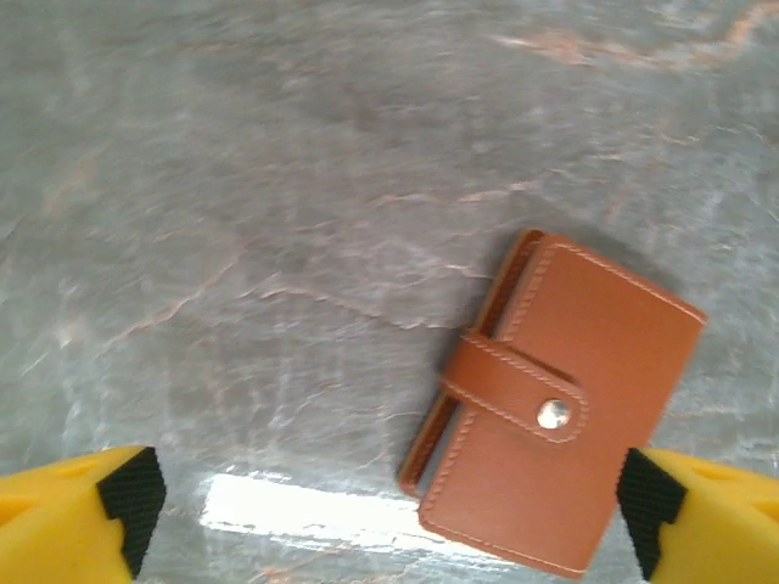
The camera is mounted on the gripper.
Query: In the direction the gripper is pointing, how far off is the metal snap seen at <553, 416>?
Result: Roughly 5.2 cm.
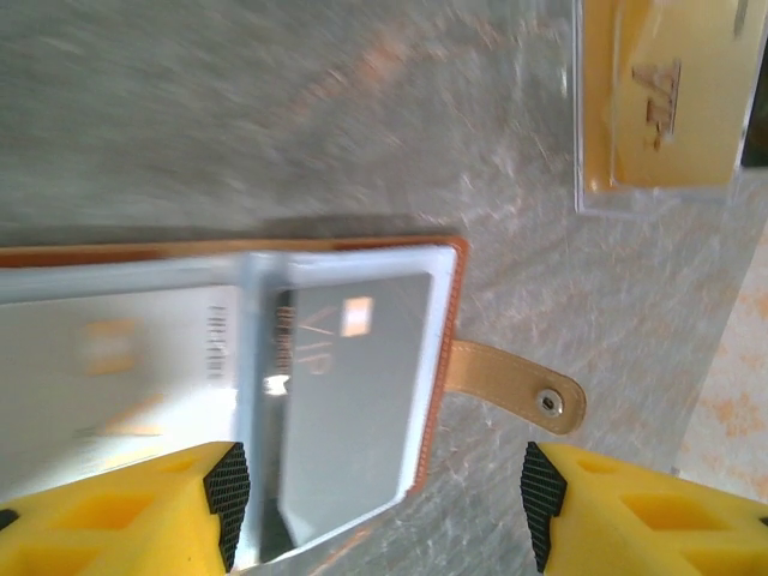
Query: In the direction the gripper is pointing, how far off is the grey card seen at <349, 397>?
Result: Roughly 4.4 cm.
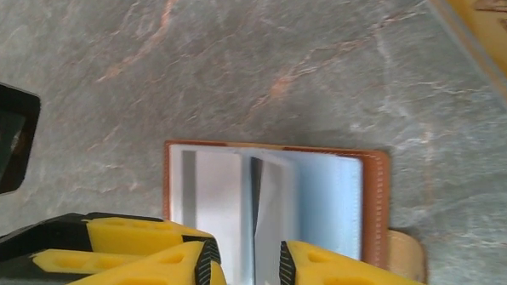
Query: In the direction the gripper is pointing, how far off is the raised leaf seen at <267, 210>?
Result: Roughly 9.0 cm.
